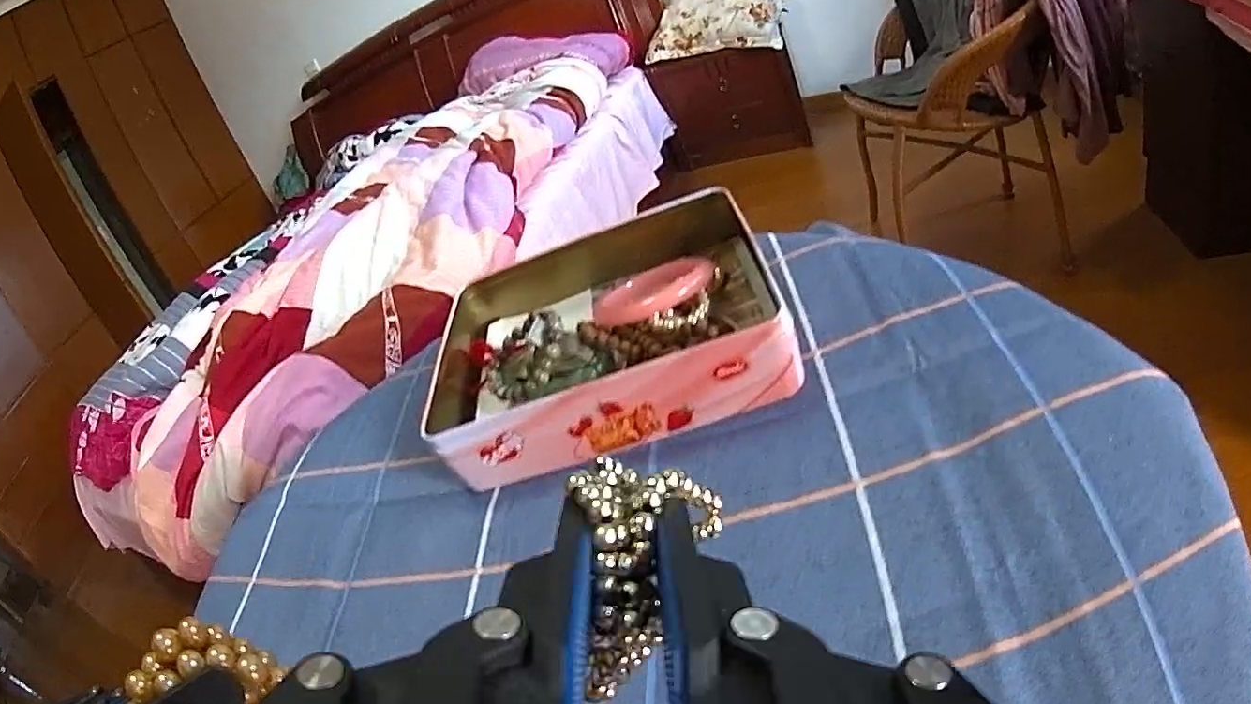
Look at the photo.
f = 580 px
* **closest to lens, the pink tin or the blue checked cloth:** The blue checked cloth.
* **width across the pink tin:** 215 millimetres.
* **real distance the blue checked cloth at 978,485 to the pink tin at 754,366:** 117 millimetres.
